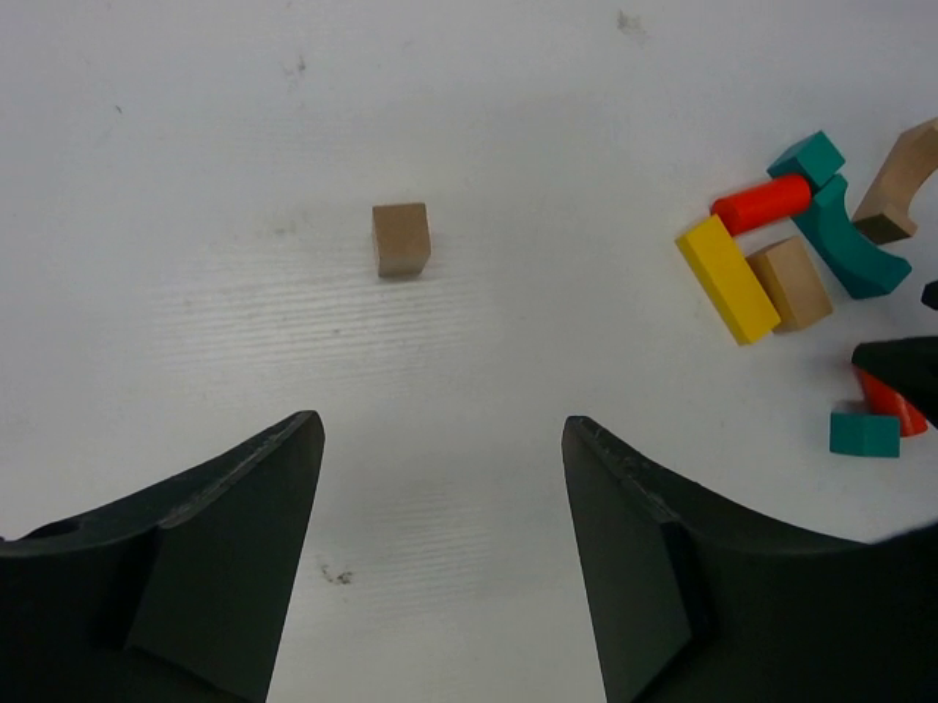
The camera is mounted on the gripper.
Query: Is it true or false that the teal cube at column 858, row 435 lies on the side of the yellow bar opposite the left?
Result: true
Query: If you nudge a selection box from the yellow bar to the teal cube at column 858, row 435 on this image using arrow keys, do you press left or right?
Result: right
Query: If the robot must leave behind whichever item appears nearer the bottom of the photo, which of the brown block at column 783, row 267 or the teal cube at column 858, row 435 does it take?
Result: the brown block
